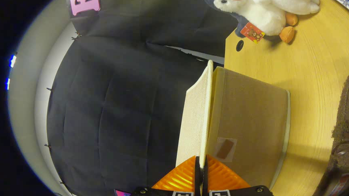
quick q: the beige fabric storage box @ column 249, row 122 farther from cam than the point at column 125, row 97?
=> no
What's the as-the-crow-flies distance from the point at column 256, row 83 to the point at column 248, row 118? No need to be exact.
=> 6 cm
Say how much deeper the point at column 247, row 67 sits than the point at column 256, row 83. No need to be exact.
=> 21 cm
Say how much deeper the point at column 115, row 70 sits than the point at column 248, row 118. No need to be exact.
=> 74 cm
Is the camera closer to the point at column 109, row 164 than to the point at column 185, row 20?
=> no
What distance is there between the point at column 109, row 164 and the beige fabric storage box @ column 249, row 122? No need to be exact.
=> 106 cm
